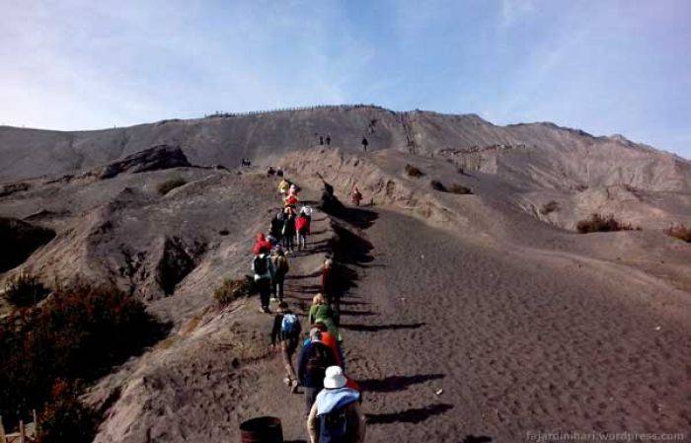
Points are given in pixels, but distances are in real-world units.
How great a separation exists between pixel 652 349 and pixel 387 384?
21.5ft

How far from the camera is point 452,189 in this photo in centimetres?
3547

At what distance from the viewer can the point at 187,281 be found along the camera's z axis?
2022cm

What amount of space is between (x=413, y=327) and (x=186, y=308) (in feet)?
22.0

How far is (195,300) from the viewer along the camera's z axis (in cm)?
1648

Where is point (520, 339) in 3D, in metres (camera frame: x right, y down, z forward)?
(4.08, 2.76, 13.00)

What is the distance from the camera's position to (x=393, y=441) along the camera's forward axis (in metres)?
8.22

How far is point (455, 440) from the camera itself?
8.25m

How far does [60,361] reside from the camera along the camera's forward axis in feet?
41.7

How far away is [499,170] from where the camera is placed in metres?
76.6

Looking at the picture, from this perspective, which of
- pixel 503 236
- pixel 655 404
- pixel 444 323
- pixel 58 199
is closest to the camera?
pixel 655 404

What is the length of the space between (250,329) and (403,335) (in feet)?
11.6

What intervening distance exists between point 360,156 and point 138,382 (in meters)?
29.1

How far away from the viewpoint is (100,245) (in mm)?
22188

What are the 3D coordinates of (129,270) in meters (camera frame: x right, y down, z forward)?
(-8.07, 1.85, 20.89)

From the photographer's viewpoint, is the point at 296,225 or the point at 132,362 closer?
the point at 132,362

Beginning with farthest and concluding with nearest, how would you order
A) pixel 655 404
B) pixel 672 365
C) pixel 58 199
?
pixel 58 199 → pixel 672 365 → pixel 655 404

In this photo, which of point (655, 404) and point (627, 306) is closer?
point (655, 404)

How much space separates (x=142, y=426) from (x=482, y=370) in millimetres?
6346

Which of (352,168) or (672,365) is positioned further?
(352,168)

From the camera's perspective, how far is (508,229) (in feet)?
89.2

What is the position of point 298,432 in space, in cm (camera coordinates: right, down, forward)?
(-72, 325, 859)

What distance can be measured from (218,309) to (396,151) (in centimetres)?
3012
